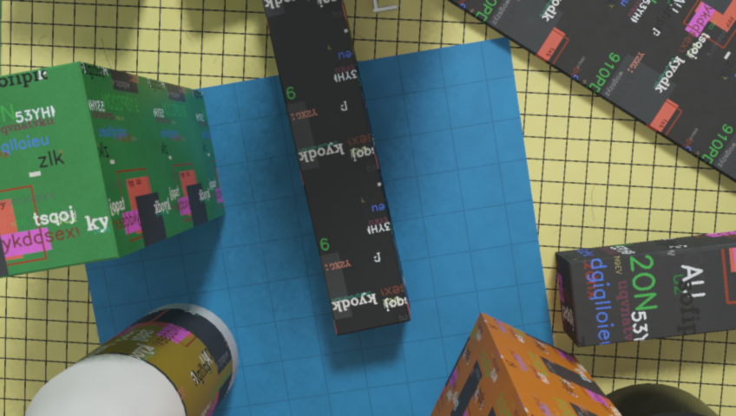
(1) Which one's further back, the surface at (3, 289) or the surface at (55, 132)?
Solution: the surface at (3, 289)
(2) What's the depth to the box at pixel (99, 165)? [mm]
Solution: around 282 mm
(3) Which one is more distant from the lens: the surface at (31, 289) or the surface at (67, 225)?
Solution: the surface at (31, 289)
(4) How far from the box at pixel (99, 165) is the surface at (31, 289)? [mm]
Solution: around 218 mm
